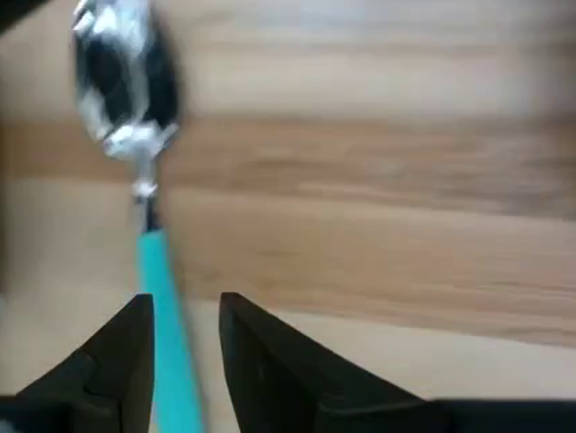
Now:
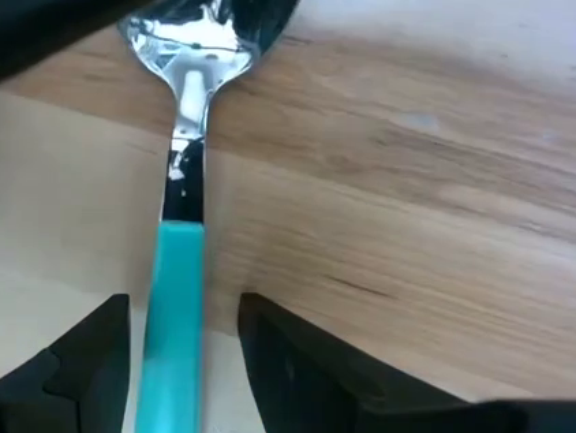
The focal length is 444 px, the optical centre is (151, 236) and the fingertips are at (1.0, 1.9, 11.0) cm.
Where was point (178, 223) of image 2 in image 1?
[148, 234]
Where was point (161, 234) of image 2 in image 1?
[140, 245]
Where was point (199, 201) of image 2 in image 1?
[162, 219]
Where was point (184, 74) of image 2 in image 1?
[134, 154]
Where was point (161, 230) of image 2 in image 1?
[139, 242]
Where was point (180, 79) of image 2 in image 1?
[133, 157]
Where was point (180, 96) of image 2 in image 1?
[137, 166]
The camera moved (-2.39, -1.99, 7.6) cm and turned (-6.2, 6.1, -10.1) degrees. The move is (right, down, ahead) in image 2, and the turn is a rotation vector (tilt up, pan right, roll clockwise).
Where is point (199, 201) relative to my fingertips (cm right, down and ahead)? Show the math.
In image 1: (162, 219)
Lens distortion: small
With the camera's turn undone = (162, 219) rotated by (6.2, -6.1, 10.1) degrees = (122, 169)
Parallax in x = 122 − 199 = -77 px
Pixels from centre = 122 − 151 = -29 px
Depth = (focal length × move right − pixels from centre × move ahead) ÷ parallax = (444 × (-2.39) − (-29) × 7.6) ÷ (-77) = (-1061.16 − (-220.4)) ÷ (-77) = -840.76 ÷ (-77) = 10.9 cm
Right of the camera = (x − centre x) × depth ÷ focal length = (199 − 151) × 10.9 ÷ 444 = 1.2 cm
Down from the camera = (y − centre y) × depth ÷ focal length = (201 − 236) × 10.9 ÷ 444 = -0.9 cm
From the fingertips = (right, down, depth) − fingertips = (1.2, -0.9, 10.9) − (1.0, 1.9, 11.0) = (0.2, -2.8, -0.1) cm
Between the fingers? no
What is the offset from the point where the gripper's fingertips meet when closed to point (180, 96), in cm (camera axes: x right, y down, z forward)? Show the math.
In image 1: (137, 166)
Lens distortion: small
With the camera's turn undone = (137, 166) rotated by (6.2, -6.1, 10.1) degrees = (106, 110)
Parallax in x = 106 − 180 = -74 px
Pixels from centre = 106 − 151 = -45 px
Depth = (focal length × move right − pixels from centre × move ahead) ÷ parallax = (444 × (-2.39) − (-45) × 7.6) ÷ (-74) = (-1061.16 − (-342)) ÷ (-74) = -719.16 ÷ (-74) = 9.7 cm
Right of the camera = (x − centre x) × depth ÷ focal length = (180 − 151) × 9.7 ÷ 444 = 0.6 cm
Down from the camera = (y − centre y) × depth ÷ focal length = (96 − 236) × 9.7 ÷ 444 = -3.1 cm
From the fingertips = (right, down, depth) − fingertips = (0.6, -3.1, 9.7) − (1.0, 1.9, 11.0) = (-0.4, -5.0, -1.3) cm
Between the fingers? no
